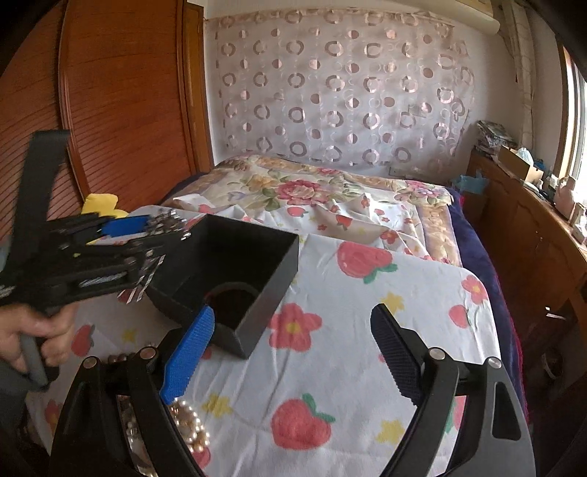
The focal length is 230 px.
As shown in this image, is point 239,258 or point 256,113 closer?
point 239,258

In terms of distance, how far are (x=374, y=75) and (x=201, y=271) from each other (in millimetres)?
1861

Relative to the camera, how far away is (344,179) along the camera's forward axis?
3.743 feet

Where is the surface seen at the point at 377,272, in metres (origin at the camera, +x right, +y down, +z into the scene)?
(0.105, 0.031, 0.266)

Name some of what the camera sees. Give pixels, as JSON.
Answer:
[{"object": "jade bangle", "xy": [235, 288]}]

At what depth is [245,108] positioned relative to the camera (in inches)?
68.32

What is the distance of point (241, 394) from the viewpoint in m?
0.157

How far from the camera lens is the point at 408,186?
1.060 m

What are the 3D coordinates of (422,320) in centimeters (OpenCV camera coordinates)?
(14.1, 7.9, 20.8)

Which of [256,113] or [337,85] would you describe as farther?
[256,113]

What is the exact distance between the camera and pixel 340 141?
5.692ft

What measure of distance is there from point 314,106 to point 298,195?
1.112 metres

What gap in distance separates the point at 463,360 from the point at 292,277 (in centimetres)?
21.6

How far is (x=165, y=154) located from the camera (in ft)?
3.119

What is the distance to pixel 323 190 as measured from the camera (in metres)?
1.047

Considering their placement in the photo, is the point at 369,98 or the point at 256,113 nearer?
the point at 369,98

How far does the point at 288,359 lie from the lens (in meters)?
0.186

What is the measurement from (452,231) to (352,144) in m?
1.249
